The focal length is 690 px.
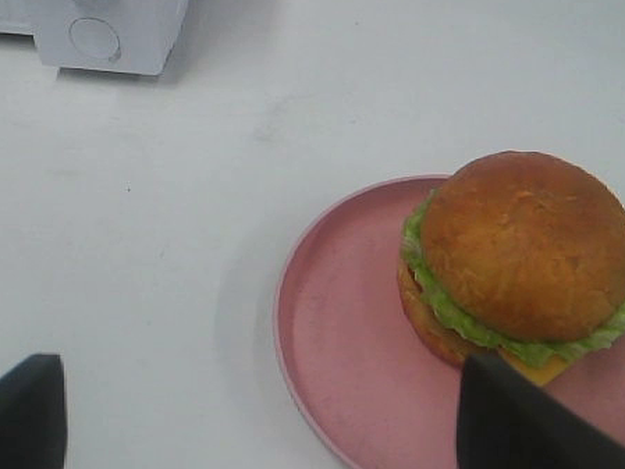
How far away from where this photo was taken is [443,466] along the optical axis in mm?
347

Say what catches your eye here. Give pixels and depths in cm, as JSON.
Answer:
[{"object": "burger", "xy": [522, 262], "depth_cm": 30.9}, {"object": "pink plate", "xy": [364, 359], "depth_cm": 38.0}]

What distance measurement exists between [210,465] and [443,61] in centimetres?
36.4

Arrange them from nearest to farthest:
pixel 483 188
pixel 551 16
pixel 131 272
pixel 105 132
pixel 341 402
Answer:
1. pixel 483 188
2. pixel 341 402
3. pixel 131 272
4. pixel 105 132
5. pixel 551 16

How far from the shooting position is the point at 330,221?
41.3 cm

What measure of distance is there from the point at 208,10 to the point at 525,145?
0.283 meters

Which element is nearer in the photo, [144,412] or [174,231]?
[144,412]

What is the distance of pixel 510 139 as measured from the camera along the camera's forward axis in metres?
0.506

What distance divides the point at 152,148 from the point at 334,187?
5.16 inches

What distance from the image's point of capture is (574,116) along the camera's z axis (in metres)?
0.526

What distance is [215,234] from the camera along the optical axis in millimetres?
435

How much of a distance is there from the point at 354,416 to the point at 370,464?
0.025 metres

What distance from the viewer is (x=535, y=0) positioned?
24.41 inches

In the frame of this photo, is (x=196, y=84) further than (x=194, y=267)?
Yes

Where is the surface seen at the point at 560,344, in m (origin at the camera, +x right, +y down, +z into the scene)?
(0.112, 0.050, 0.329)

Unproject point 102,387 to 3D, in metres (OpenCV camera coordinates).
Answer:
(-0.112, 0.082, 0.367)

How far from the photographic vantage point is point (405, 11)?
1.966ft

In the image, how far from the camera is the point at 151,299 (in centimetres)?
40.2
